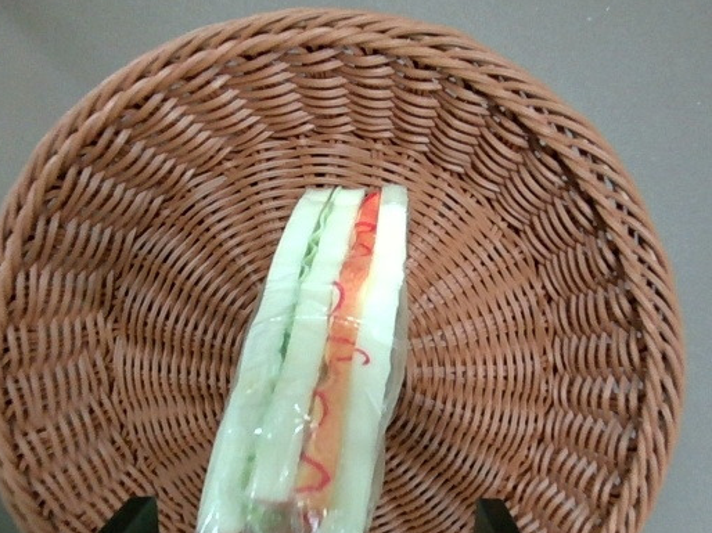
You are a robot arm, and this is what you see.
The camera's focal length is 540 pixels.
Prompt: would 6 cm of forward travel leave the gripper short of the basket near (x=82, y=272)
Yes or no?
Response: Yes

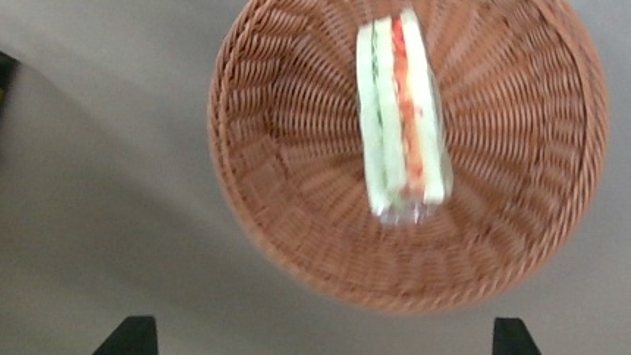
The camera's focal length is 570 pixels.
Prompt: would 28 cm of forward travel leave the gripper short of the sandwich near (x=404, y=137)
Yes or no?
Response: No

